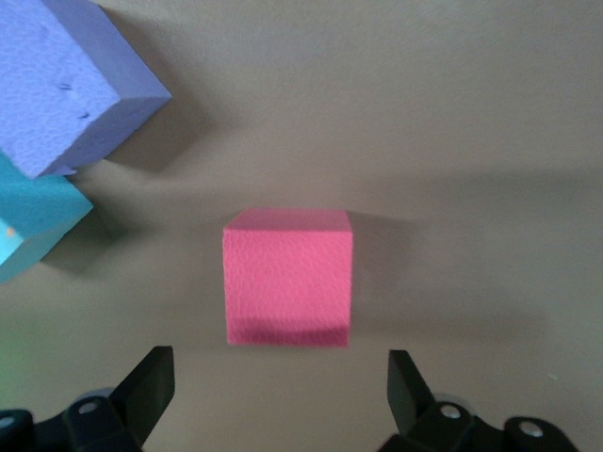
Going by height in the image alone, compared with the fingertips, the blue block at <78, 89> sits higher.
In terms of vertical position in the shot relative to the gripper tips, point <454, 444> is further down.
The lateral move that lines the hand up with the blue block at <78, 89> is 3.1 in to the left.
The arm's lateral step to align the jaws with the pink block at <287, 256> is 0.1 in to the right.
